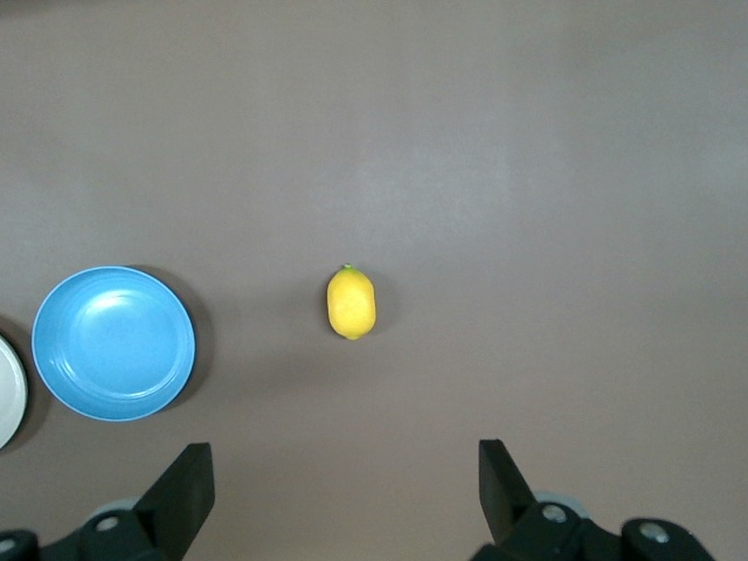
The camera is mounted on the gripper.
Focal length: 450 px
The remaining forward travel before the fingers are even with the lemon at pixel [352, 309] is 14.6 inches.
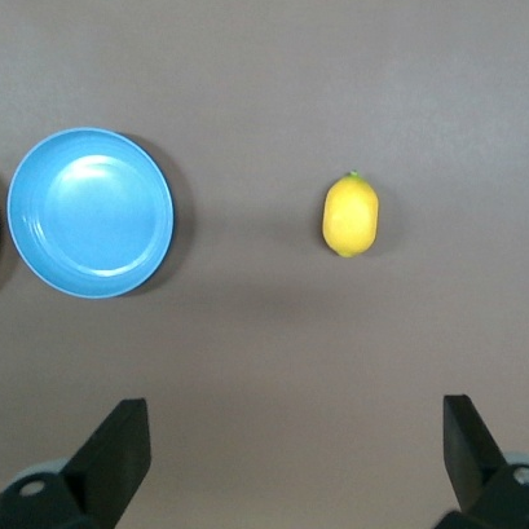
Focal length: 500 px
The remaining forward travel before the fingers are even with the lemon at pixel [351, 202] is 14.2 inches.
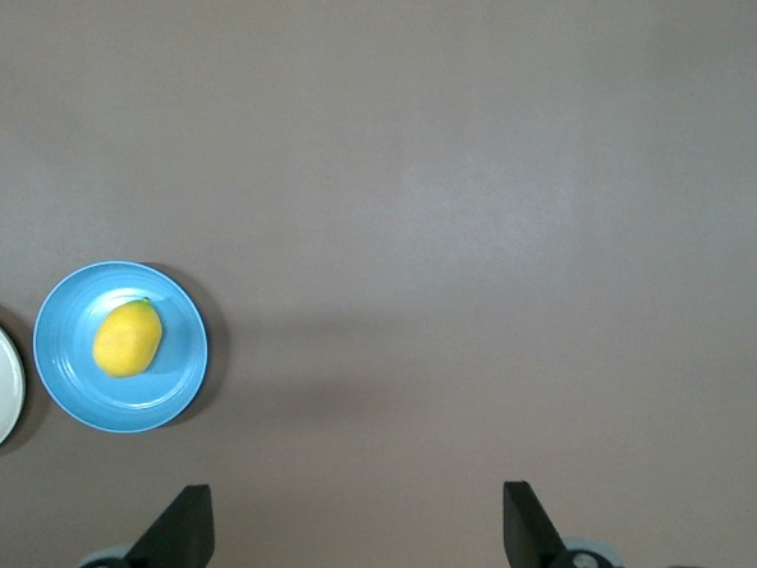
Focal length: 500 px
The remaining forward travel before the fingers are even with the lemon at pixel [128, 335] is 14.1 inches.
